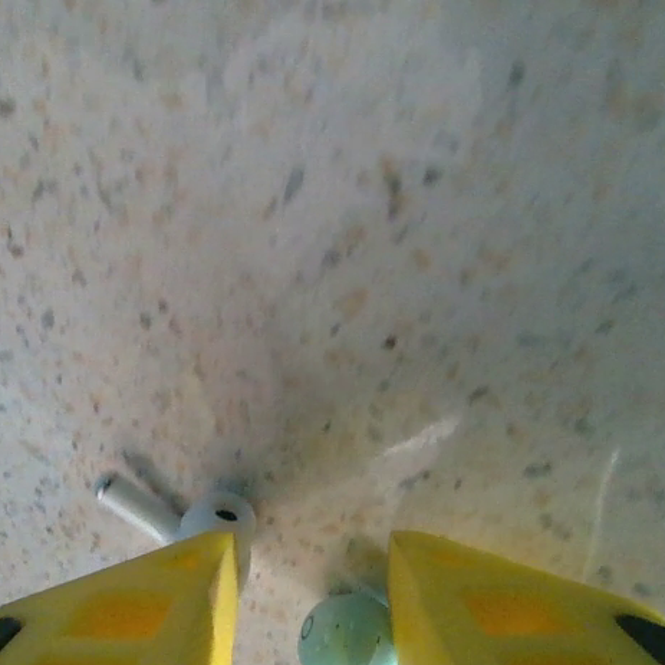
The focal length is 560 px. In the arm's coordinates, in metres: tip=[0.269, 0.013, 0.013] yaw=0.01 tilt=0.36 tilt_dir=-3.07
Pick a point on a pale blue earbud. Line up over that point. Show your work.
Pale blue earbud: at (348, 641)
Going straight down, the gripper lands at: (323, 534)
Error right in the image: about 0.007 m
Error up in the image: about -0.014 m
Image right, in the arm's axes = (cos(yaw), sin(yaw)) = (cos(0.01), sin(0.01)) = (1.000, 0.010)
Image up, in the arm's axes = (-sin(yaw), cos(yaw)) = (-0.010, 1.000)
Move = error right * image right + error up * image up = 0.007 * (1.000, 0.010) + (-0.014) * (-0.010, 1.000) = (0.007, -0.014) m
Goal = tip + move = (0.269, 0.013) + (0.007, -0.014) = (0.276, -0.001) m
Length of the move = sqrt(0.007^2 + (-0.014)^2) = 0.016 m
Lined up before the move (within 0.02 m)? 0.016 < 0.02, so yes
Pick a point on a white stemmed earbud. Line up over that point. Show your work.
White stemmed earbud: at (198, 519)
Going straight down, the gripper lands at: (323, 534)
Error right in the image: about -0.021 m
Error up in the image: about 0.003 m
Image right, in the arm's axes = (cos(yaw), sin(yaw)) = (cos(0.01), sin(0.01)) = (1.000, 0.010)
Image up, in the arm's axes = (-sin(yaw), cos(yaw)) = (-0.010, 1.000)
Move = error right * image right + error up * image up = -0.021 * (1.000, 0.010) + 0.003 * (-0.010, 1.000) = (-0.021, 0.003) m
Goal = tip + move = (0.269, 0.013) + (-0.021, 0.003) = (0.248, 0.016) m
Length of the move = sqrt((-0.021)^2 + 0.003^2) = 0.021 m
Lined up before the move (within 0.02 m)? 0.021 >= 0.02, so no
